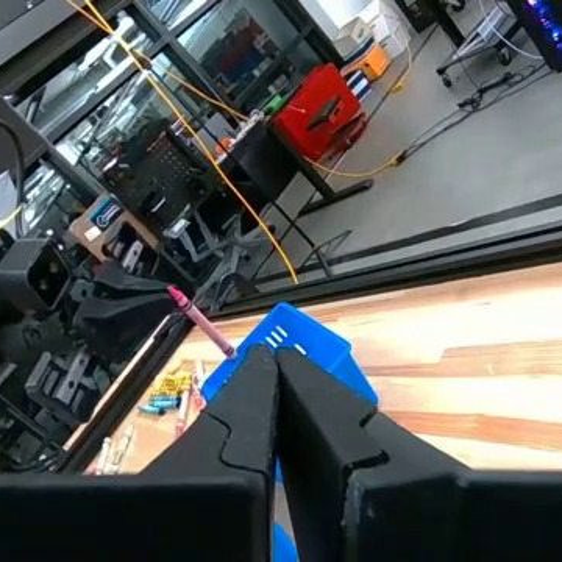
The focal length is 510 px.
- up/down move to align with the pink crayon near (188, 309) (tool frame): Down: 10.5 cm.
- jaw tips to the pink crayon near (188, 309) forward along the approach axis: 26.7 cm.
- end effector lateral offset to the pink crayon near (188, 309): Left: 4.5 cm.
